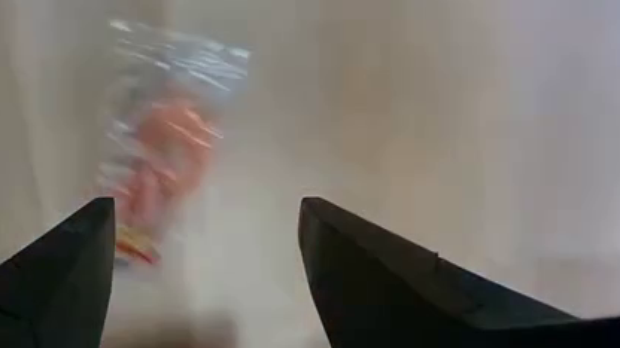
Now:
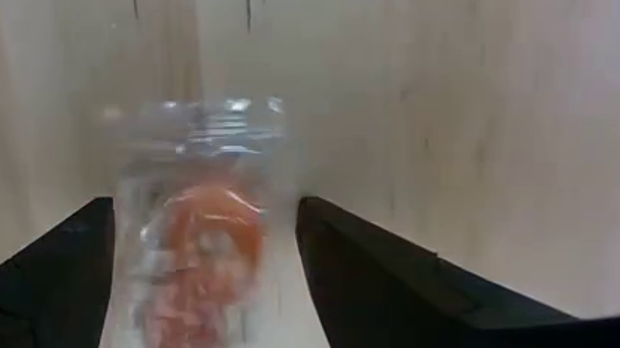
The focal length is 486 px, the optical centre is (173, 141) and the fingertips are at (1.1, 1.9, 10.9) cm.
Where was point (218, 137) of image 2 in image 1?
[191, 67]
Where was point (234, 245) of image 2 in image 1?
[188, 151]
